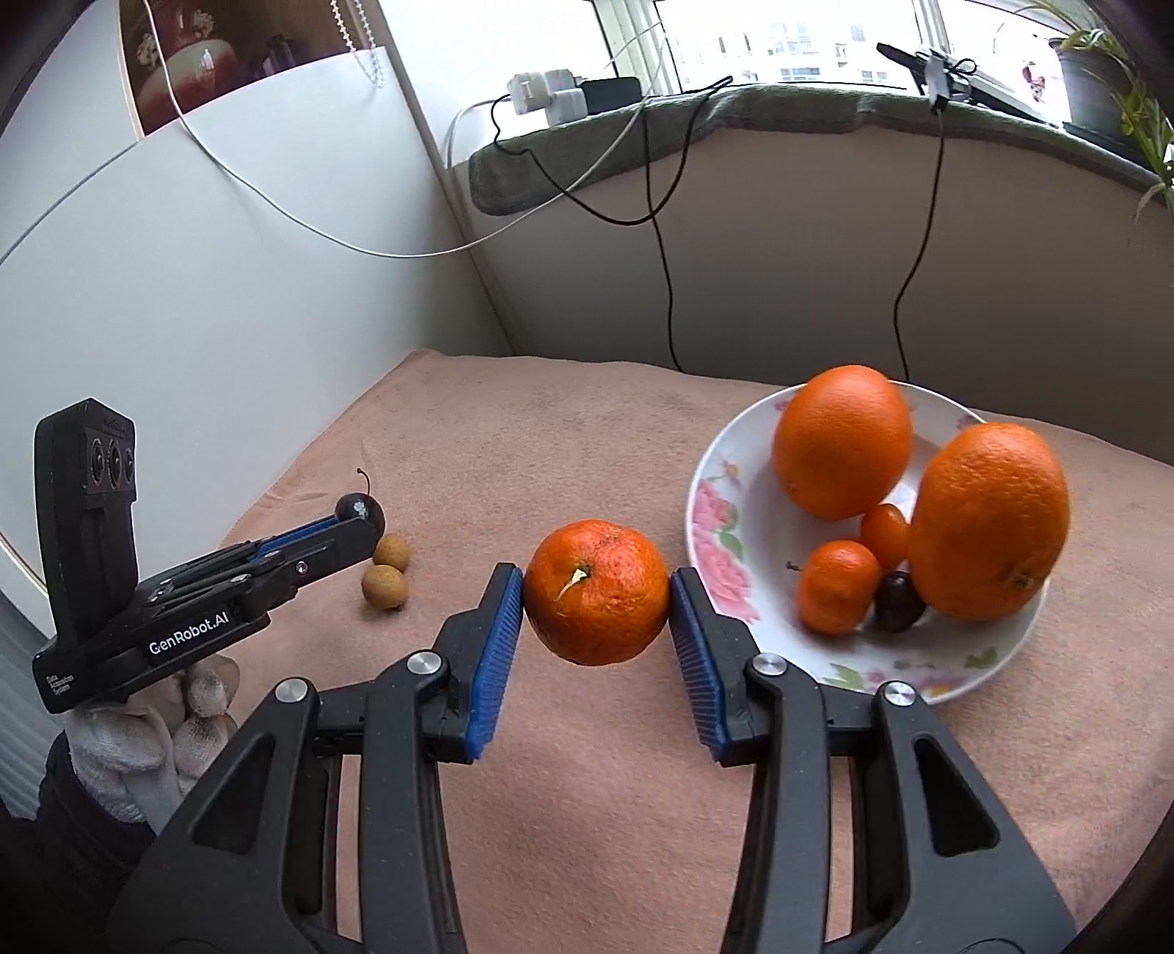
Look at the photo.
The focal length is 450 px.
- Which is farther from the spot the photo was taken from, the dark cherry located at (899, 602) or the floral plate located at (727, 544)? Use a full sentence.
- When the dark cherry located at (899, 602) and the floral plate located at (727, 544) are compared by camera distance, the farther is the floral plate.
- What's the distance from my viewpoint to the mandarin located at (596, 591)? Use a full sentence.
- From the viewpoint of this photo, the mandarin located at (596, 591) is 10.2 cm away.
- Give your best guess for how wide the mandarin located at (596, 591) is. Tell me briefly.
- Measured across, the mandarin located at (596, 591) comes to 3.6 cm.
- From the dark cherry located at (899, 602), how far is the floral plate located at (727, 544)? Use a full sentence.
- A string stretched from the dark cherry located at (899, 602) to the floral plate located at (727, 544) would measure 8.0 cm.
